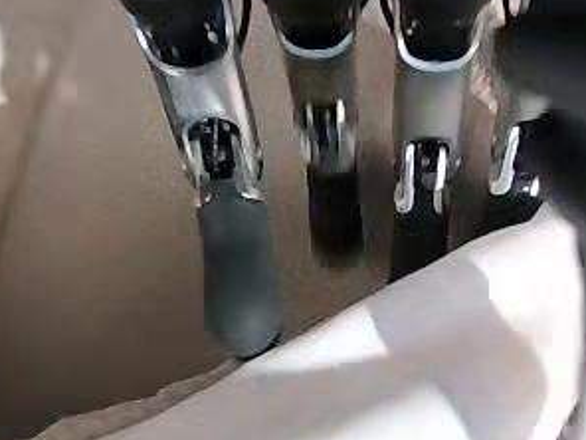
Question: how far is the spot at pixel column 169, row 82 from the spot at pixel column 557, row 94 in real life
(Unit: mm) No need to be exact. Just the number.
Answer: 74

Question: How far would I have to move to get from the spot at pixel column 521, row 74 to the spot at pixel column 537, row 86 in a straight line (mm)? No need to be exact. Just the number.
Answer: 3

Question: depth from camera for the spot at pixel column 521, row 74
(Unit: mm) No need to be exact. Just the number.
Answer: 100

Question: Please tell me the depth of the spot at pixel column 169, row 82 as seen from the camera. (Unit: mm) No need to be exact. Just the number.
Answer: 133

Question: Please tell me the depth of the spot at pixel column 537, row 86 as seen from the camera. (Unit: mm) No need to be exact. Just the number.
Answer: 99

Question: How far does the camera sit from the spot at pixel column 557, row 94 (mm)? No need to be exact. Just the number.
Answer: 96

